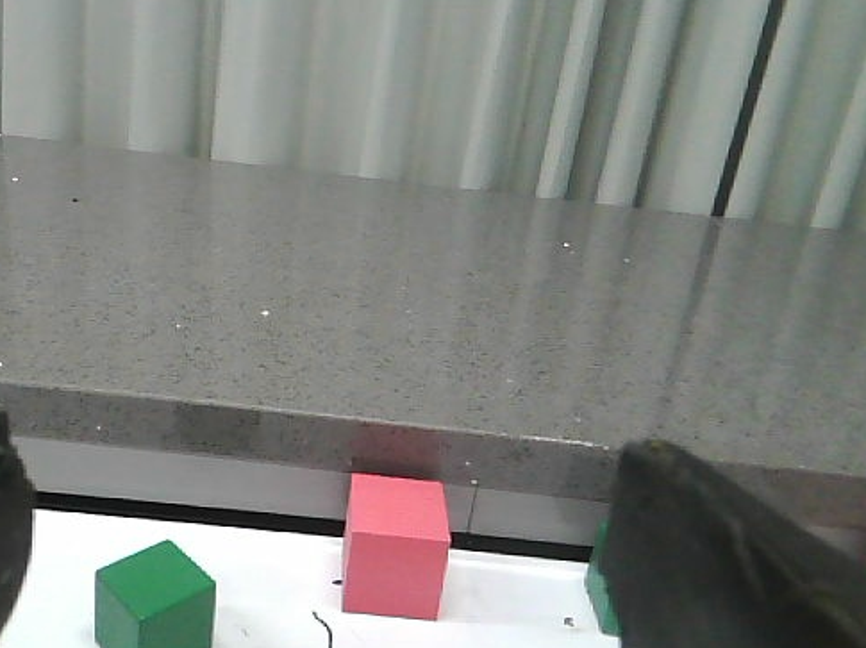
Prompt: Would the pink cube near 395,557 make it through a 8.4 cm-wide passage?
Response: yes

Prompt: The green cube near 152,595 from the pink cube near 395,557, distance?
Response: They're about 14.3 cm apart.

